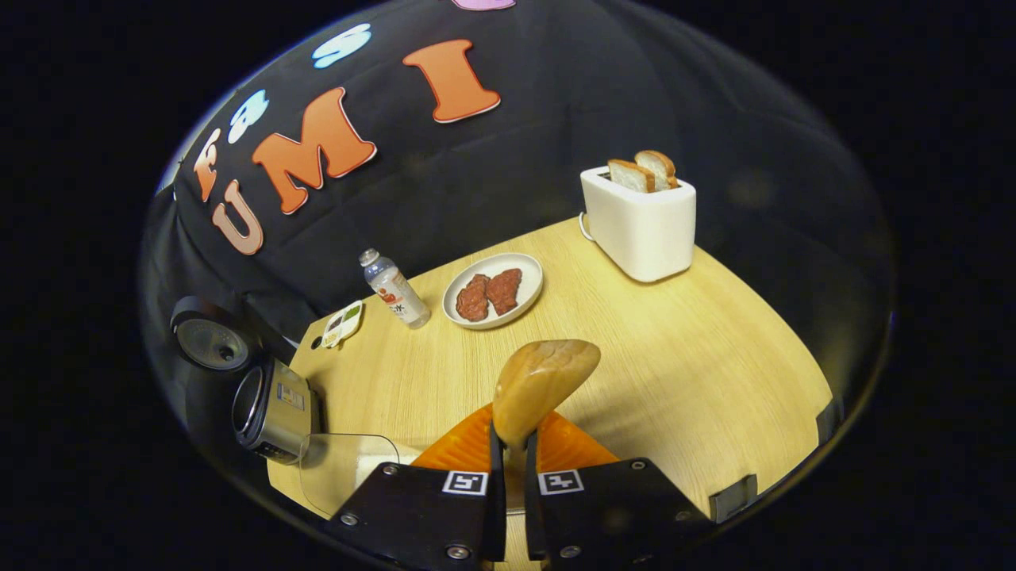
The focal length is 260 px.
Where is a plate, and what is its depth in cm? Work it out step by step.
Location: (509, 260)
Edges: (443, 311), (542, 272)
Span in the image = sqrt((542 - 443)**2 + (311 - 272)**2) = 106 px
True span ~ 20.8 cm
Depth = focal length * true span / span in the image = 260 * 20.8 / 106 = 51.0 cm
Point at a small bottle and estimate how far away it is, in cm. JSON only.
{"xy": [386, 280], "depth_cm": 42.7}
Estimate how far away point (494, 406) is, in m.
0.10
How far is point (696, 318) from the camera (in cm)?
28.3
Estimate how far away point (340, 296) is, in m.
0.76
